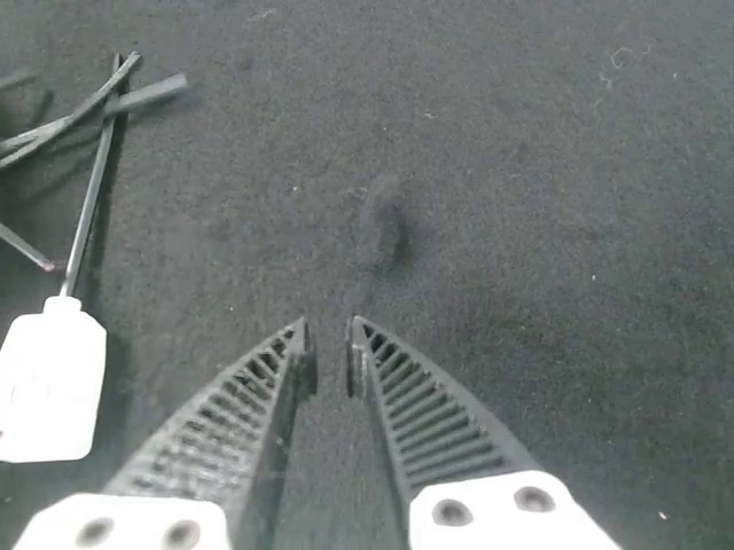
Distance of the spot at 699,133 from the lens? 21.5 cm.
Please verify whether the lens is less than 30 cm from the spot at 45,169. Yes.
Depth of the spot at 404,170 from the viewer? 21.8 cm.
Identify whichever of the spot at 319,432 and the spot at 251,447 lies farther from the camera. The spot at 319,432.
